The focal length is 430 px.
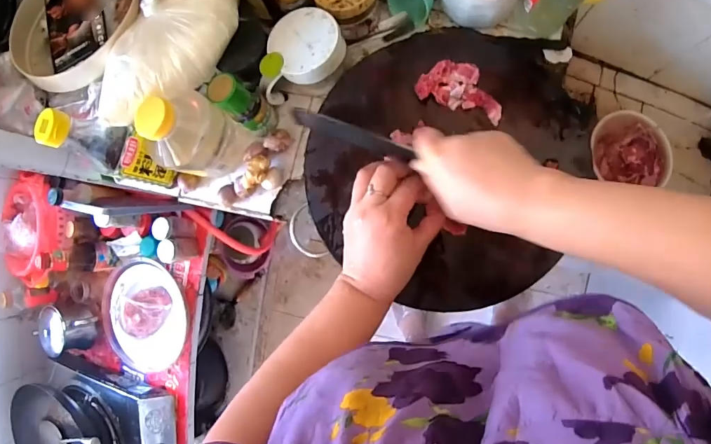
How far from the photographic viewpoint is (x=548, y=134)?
3.008ft

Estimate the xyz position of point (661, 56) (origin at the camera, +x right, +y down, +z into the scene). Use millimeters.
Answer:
(544, -336, 617)

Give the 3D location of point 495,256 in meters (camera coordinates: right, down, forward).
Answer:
(0.148, 0.036, 0.439)

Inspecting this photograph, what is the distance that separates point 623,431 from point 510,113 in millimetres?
901

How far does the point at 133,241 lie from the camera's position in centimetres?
78.0

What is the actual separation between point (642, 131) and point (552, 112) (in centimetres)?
23.5

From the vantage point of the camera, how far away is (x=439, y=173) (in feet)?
1.170

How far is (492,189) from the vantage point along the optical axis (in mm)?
328

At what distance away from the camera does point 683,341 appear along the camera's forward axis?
0.719 metres

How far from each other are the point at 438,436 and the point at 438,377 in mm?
50

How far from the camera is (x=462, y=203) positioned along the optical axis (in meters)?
0.347

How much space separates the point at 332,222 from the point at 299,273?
3.079 ft

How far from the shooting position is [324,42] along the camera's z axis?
42.6 centimetres

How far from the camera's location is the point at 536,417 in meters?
0.184

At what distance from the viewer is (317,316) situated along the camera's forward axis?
0.389 metres

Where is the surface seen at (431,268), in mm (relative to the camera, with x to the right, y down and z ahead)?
(80, 49, 449)

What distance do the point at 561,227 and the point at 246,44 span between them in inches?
14.38
